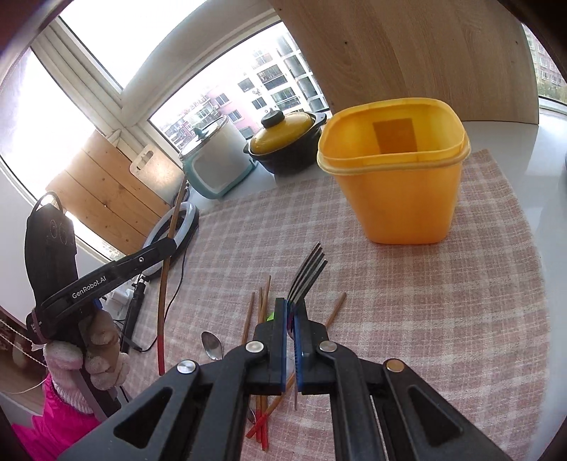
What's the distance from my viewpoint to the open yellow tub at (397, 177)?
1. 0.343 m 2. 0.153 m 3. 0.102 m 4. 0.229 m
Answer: 2
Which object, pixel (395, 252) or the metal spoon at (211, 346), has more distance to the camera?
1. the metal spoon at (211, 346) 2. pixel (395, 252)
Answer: 1
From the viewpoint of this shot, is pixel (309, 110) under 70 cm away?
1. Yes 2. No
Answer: 1
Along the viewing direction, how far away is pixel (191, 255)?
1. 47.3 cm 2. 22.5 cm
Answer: 1
